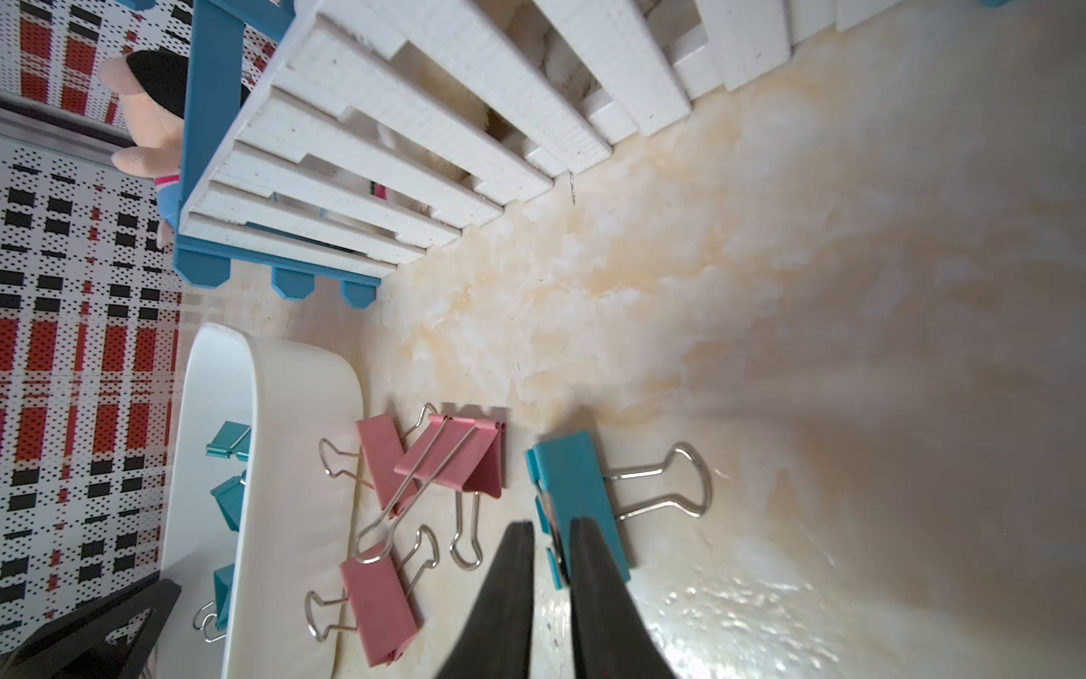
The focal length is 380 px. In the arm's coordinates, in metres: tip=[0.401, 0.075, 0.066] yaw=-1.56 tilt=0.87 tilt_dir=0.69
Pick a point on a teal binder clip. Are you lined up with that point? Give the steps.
Teal binder clip: at (567, 477)
Going straight down, the gripper lands at: (639, 506)
Error right in the image: about -0.019 m
Error up in the image: about 0.010 m
Image right, in the arm's axes = (cos(yaw), sin(yaw)) = (cos(-1.56), sin(-1.56)) = (0.011, -1.000)
Image up, in the arm's axes = (-sin(yaw), cos(yaw)) = (1.000, 0.011)
Move = error right * image right + error up * image up = -0.019 * (0.011, -1.000) + 0.010 * (1.000, 0.011) = (0.010, 0.019) m
Target = tip + move = (0.401, 0.075) + (0.010, 0.019) = (0.411, 0.094) m
Length of the move = sqrt(0.010^2 + 0.019^2) = 0.021 m
Lined up (within 0.02 m)? 0.021 >= 0.02, so no
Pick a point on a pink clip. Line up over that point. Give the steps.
Pink clip: at (473, 470)
Going straight down, the gripper lands at: (639, 506)
Error right in the image: about -0.069 m
Error up in the image: about 0.008 m
Image right, in the arm's axes = (cos(yaw), sin(yaw)) = (cos(-1.56), sin(-1.56)) = (0.011, -1.000)
Image up, in the arm's axes = (-sin(yaw), cos(yaw)) = (1.000, 0.011)
Move = error right * image right + error up * image up = -0.069 * (0.011, -1.000) + 0.008 * (1.000, 0.011) = (0.007, 0.069) m
Target = tip + move = (0.401, 0.075) + (0.007, 0.069) = (0.408, 0.144) m
Length of the move = sqrt(0.007^2 + 0.069^2) = 0.069 m
Already lined up (within 0.02 m)? 0.069 >= 0.02, so no
